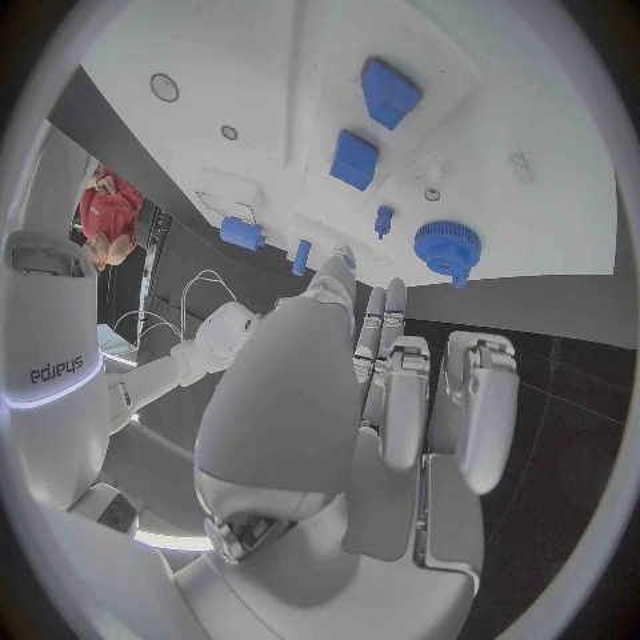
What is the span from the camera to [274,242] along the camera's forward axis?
31.4 cm

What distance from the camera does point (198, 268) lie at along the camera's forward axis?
103.0cm

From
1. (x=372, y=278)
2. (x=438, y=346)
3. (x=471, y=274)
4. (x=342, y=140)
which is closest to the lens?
(x=342, y=140)

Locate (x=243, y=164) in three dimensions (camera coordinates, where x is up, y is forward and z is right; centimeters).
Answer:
(10.4, 12.0, -6.6)

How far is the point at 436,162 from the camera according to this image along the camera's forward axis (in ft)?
0.249

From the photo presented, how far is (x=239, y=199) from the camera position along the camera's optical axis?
0.501 feet

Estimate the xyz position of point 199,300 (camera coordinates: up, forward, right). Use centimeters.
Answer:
(11.5, 106.2, -84.1)

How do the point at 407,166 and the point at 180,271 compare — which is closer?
the point at 407,166

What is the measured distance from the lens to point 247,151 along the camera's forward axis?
10.1 cm

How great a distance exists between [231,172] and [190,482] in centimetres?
159.2

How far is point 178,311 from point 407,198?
1384 millimetres

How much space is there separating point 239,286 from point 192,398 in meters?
0.721

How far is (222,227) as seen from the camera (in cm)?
23.6

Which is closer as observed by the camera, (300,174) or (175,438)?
(300,174)

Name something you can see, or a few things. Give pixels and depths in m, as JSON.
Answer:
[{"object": "gear", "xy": [442, 246], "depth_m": 0.129}]

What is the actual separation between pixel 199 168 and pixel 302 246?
14.0 cm

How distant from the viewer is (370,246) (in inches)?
8.32

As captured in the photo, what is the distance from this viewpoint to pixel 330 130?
7.5cm
